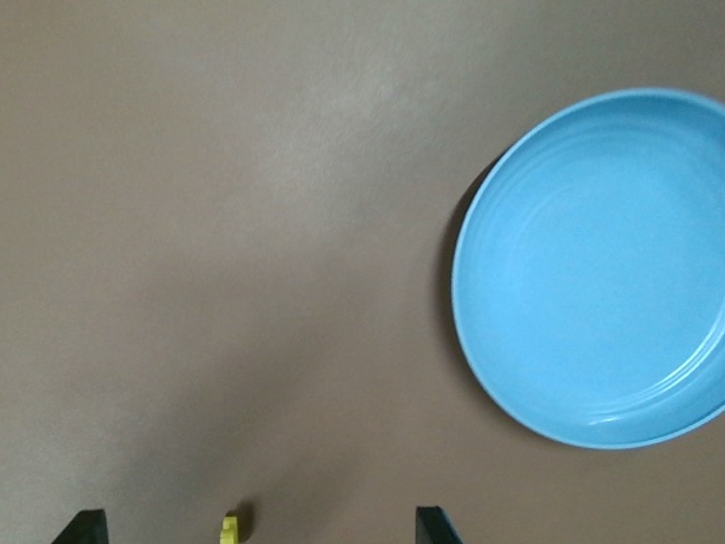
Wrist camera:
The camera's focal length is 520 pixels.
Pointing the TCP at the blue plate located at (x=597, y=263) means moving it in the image up.
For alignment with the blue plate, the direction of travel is right.
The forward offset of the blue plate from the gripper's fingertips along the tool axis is 6 inches.
